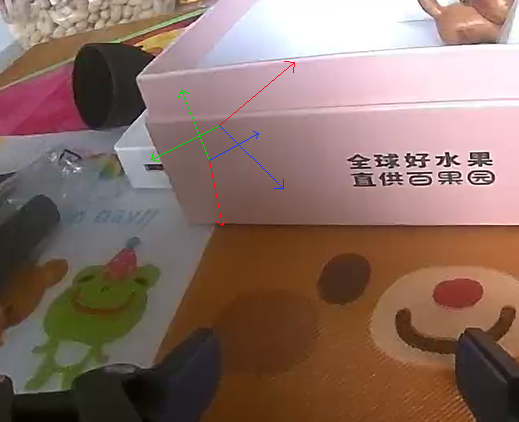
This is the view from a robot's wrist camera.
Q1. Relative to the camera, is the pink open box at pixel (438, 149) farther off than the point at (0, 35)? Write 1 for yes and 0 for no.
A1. 0

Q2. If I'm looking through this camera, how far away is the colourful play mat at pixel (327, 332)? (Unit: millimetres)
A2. That's 185 mm.

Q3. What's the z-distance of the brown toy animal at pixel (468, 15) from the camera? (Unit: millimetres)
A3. Close to 297 mm.

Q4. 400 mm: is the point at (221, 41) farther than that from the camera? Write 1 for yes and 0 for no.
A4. 0

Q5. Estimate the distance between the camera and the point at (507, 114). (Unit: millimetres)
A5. Looks like 167 mm.

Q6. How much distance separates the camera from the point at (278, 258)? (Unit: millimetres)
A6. I'd estimate 218 mm.

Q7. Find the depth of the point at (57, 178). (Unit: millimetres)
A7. The point at (57, 178) sits about 315 mm away.

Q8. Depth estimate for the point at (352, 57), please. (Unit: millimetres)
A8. Its depth is about 176 mm.

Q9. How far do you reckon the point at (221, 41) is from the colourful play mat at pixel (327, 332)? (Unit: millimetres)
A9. My estimate is 144 mm.

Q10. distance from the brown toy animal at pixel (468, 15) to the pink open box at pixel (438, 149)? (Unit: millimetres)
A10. About 153 mm, straight-line.

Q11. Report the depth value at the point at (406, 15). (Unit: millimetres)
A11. Roughly 346 mm.

